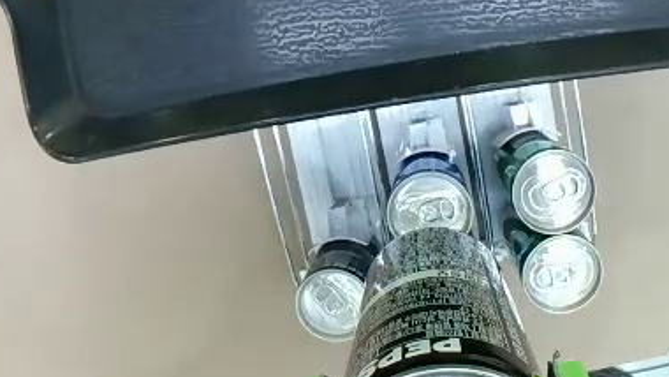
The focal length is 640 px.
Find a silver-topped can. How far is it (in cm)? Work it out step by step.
Pixel: (560, 266)
Opposite edges: (539, 307), (557, 237)
Size in the image = √((557 − 539)² + (307 − 237)²) = 72 px
Actual size ≈ 4.6 cm
Distance from the camera = focal length × actual size ÷ size in the image = 640 × 4.6 ÷ 72 = 40.9 cm
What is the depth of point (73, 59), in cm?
32.0
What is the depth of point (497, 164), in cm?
50.0
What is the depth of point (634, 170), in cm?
50.9
